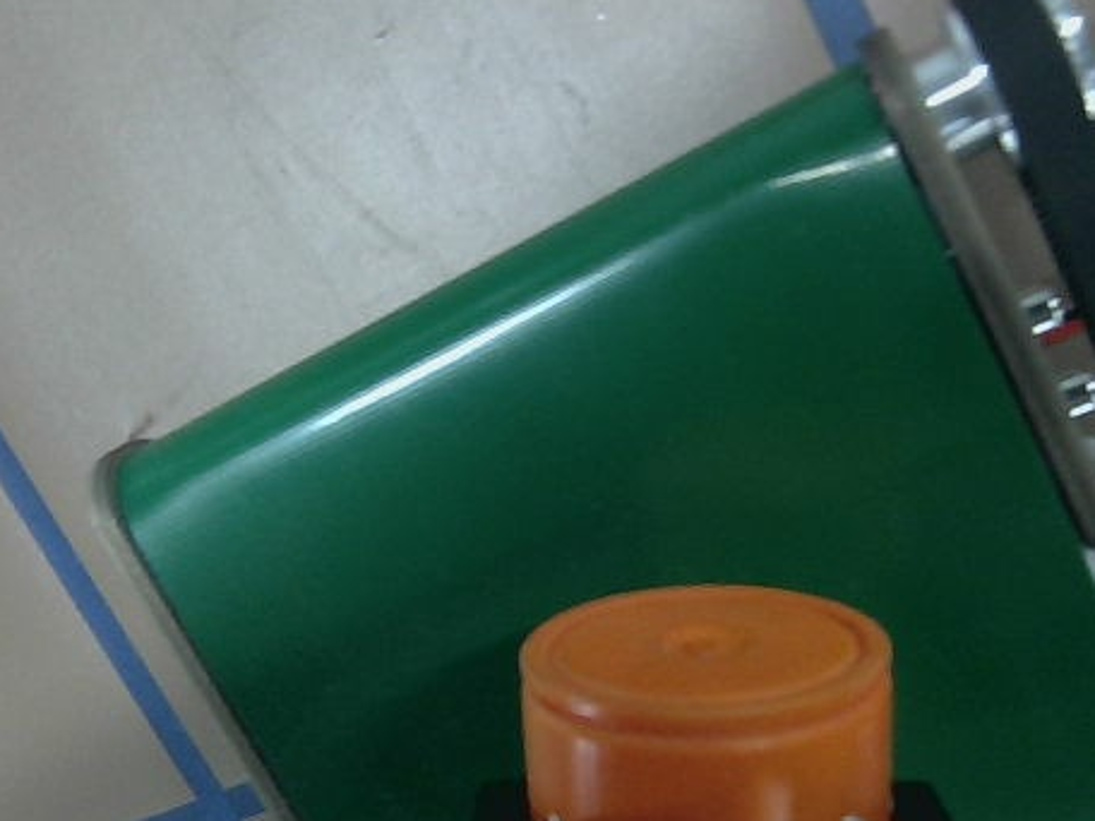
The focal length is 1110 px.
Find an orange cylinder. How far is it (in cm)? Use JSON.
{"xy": [709, 723], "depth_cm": 12.3}
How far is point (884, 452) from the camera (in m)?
0.168
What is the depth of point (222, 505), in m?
0.197
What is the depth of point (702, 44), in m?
0.225
